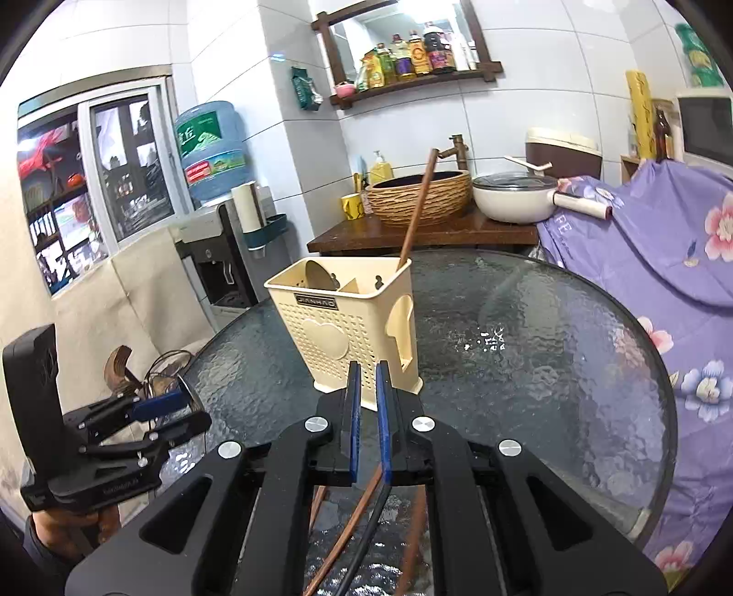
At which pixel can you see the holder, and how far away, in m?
(348, 321), 0.237 m

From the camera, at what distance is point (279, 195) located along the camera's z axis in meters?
1.041

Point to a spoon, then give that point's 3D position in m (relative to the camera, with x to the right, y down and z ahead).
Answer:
(316, 275), at (-0.057, -0.024, 0.322)

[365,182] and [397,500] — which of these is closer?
[397,500]

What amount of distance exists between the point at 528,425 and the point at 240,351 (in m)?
0.460

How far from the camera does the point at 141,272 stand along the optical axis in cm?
85.4

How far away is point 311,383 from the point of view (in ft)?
1.197

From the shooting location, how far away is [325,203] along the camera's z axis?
1128 mm

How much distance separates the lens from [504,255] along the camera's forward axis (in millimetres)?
580

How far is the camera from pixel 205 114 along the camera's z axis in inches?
29.15

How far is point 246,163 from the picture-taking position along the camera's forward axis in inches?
40.30

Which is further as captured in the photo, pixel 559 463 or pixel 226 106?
pixel 226 106

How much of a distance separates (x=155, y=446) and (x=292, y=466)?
0.445ft

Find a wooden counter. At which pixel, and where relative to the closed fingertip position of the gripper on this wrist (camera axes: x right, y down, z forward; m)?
[435,234], offset (0.205, -0.219, 0.672)

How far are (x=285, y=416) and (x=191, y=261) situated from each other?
40.74 inches

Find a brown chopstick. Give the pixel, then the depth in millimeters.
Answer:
(415,215), 241 millimeters

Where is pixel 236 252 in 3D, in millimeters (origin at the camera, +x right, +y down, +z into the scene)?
(-463, -154, 925)

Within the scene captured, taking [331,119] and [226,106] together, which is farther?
[331,119]

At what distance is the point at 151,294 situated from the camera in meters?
0.898

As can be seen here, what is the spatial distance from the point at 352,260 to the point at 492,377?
0.691 feet

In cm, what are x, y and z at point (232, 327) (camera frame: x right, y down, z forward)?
(-28.8, 6.8, 56.1)
